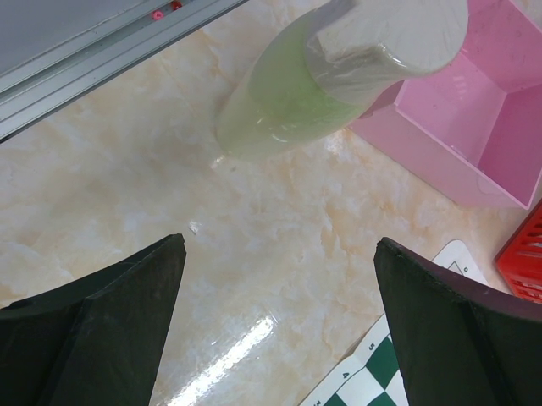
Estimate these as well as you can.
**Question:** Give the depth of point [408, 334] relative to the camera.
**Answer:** about 0.109 m

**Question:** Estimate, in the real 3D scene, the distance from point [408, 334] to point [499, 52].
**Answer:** about 0.340 m

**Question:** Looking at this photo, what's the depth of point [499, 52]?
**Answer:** about 0.325 m

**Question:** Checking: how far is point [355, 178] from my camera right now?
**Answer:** about 0.312 m

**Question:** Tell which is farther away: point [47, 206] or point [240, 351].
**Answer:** point [240, 351]

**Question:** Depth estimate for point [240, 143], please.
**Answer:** about 0.237 m

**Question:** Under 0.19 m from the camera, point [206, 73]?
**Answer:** no

